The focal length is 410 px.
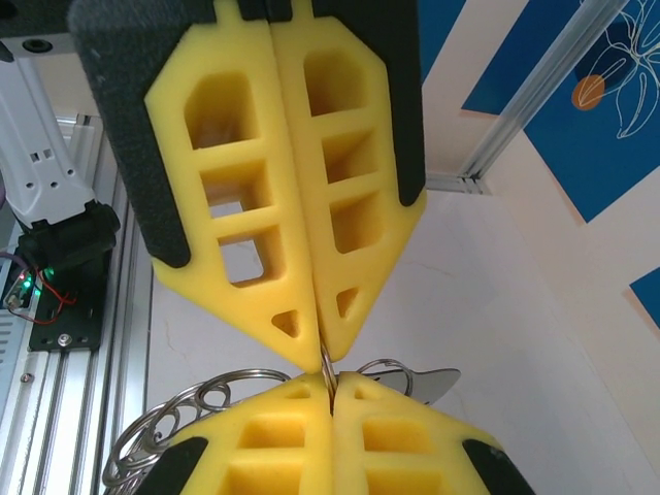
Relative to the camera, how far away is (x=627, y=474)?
1.902 ft

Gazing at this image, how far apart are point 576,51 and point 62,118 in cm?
89.0

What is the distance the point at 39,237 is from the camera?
1.255 feet

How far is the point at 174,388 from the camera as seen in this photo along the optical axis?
0.47 meters

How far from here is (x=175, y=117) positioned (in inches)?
2.41

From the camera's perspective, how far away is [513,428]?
0.57m

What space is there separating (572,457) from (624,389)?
158 mm

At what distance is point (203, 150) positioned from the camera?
6.4cm

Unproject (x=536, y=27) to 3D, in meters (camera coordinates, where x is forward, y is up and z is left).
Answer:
(0.695, 0.381, -0.362)

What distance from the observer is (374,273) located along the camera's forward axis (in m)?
0.08

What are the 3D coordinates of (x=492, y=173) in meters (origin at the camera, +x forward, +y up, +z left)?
(0.928, 0.169, -0.378)

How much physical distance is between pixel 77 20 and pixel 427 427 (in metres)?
0.08

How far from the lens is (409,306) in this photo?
2.115 ft

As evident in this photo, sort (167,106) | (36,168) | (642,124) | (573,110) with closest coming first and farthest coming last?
(167,106), (36,168), (642,124), (573,110)

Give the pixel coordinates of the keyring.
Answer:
(328, 364)

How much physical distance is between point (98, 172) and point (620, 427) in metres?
0.90

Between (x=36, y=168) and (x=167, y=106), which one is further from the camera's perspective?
(x=36, y=168)

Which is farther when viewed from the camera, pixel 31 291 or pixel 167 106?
pixel 31 291

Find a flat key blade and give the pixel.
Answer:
(438, 382)
